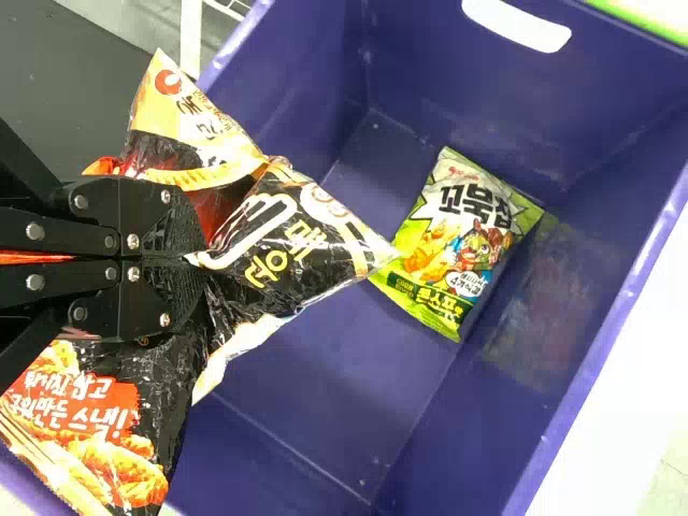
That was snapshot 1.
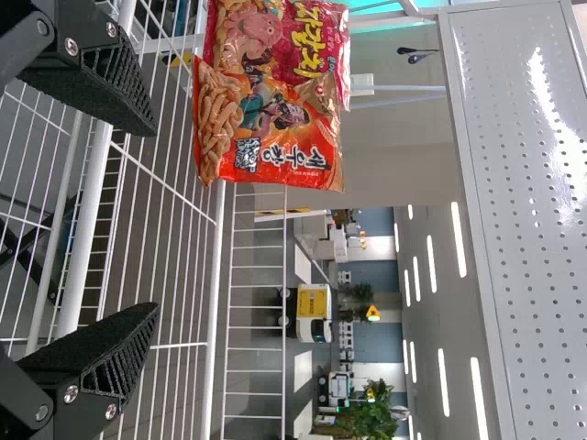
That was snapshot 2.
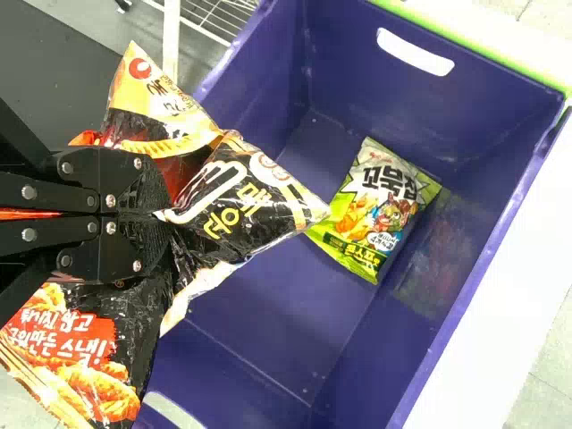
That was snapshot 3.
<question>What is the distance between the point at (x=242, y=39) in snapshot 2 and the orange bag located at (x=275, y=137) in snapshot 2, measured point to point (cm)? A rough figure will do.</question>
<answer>15</answer>
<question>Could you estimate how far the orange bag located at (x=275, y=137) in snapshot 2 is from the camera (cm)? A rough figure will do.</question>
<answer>47</answer>
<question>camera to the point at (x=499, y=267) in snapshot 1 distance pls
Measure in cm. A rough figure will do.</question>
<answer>36</answer>
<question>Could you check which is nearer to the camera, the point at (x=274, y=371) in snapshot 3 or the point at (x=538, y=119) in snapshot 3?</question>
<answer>point at (x=538, y=119) in snapshot 3</answer>
